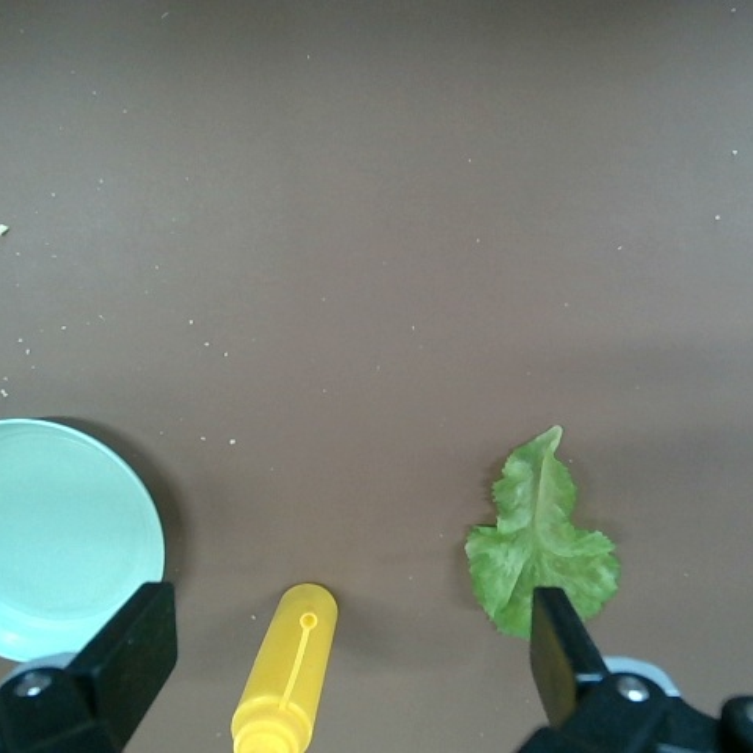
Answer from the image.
Prompt: Suppose the yellow squeeze bottle located at (275, 714) stays put and the green lettuce leaf is blown toward it. Would the green lettuce leaf drift to the right in the photo?
Response: No.

Prompt: If the gripper were lined up over the yellow squeeze bottle located at (275, 714) but meant to reach the green lettuce leaf, which way should it shift in the image, left or right?
Response: Right.

Prompt: Rotating the picture 90 degrees counterclockwise, which would sit farther right, the green lettuce leaf or the yellow squeeze bottle located at (275, 714)?
Response: The yellow squeeze bottle.

Prompt: Is the pixel column number of the mint-green plate located at (35, 529) lower than that of the image's centre column?
Response: Yes.

